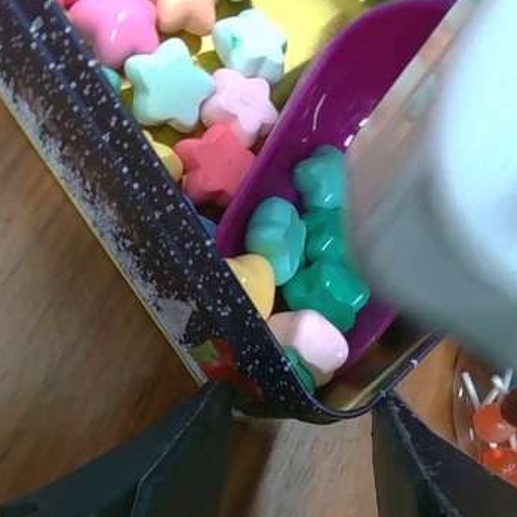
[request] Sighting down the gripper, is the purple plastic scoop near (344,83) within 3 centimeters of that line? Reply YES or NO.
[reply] NO
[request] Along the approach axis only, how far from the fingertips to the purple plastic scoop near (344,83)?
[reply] 7.5 centimeters
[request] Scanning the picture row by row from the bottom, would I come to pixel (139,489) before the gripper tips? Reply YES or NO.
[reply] YES
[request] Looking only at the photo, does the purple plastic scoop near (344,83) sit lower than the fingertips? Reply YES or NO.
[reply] NO
